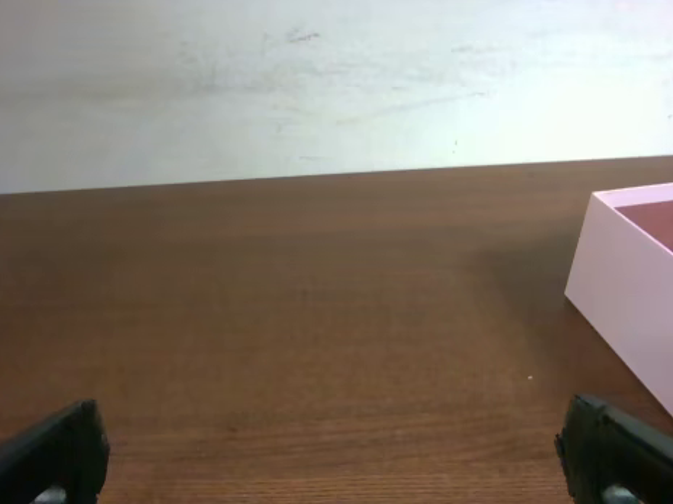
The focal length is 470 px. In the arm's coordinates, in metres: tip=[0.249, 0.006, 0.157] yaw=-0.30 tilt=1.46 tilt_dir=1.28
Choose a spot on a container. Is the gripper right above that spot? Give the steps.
Container: at (665, 320)
Going straight down, the gripper lands: below the picture
Offset right in the picture: about 0.189 m
Offset up in the picture: about 0.154 m
Picture right, in the arm's axes = (cos(yaw), sin(yaw)) = (cos(-0.30), sin(-0.30)) = (0.955, -0.296)
Picture up, in the arm's axes = (-sin(yaw), cos(yaw)) = (0.296, 0.955)
Move = offset right * picture right + offset up * picture up = 0.189 * (0.955, -0.296) + 0.154 * (0.296, 0.955) = (0.226, 0.091) m
New position = tip + move = (0.249, 0.006) + (0.226, 0.091) = (0.475, 0.097) m
Distance to move = sqrt(0.226^2 + 0.091^2) = 0.244 m
Lined up (within 0.02 m)? 0.244 >= 0.02, so no
